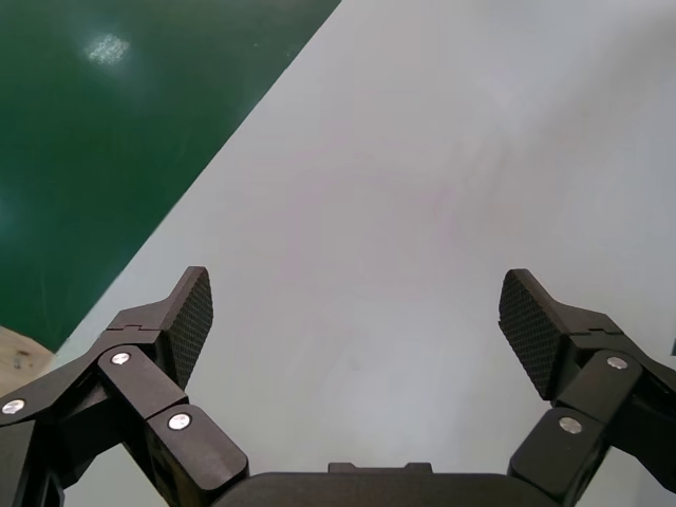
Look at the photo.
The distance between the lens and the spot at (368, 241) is 52cm.
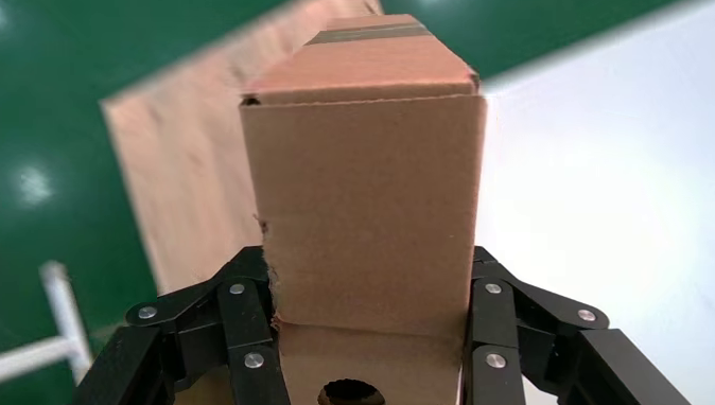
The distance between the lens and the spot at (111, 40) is 56cm.
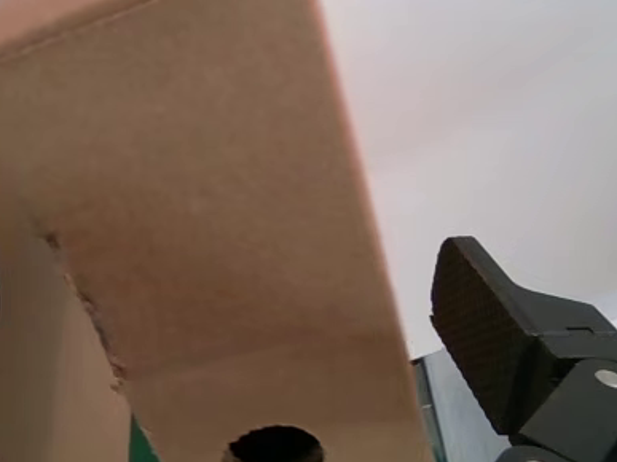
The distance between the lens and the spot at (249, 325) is 12cm.
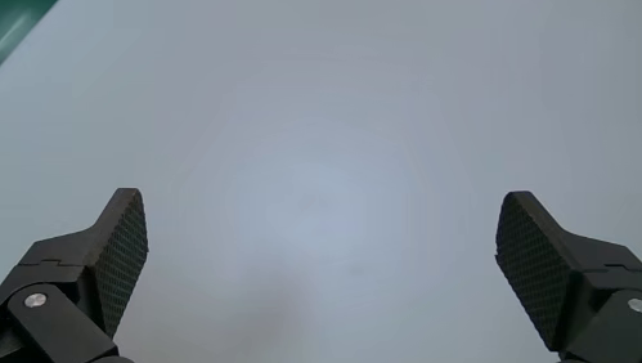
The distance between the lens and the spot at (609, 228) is 43cm.
